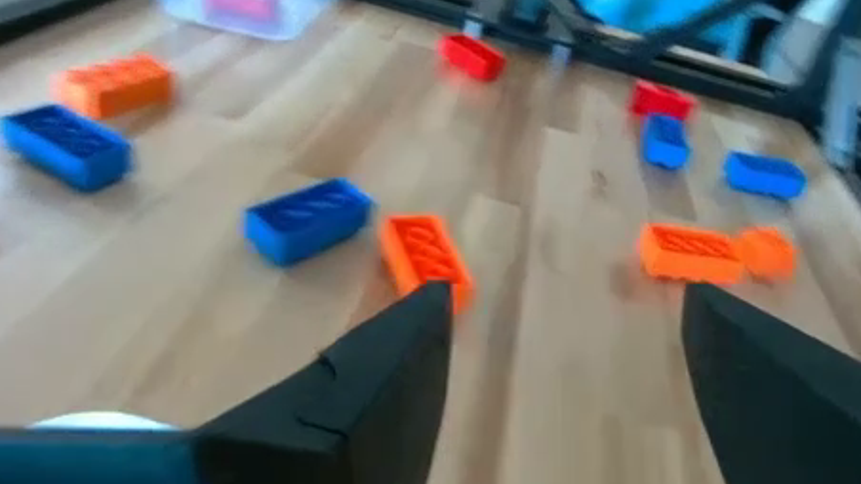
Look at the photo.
> If the orange block @ 423,258 should be pushed away from the blue block @ 75,149, do the fingers go on its left or right side in the camera image?
left
> Moving rightward in the image from the blue block @ 75,149, is the gripper heading toward or away from the orange block @ 423,258?
toward
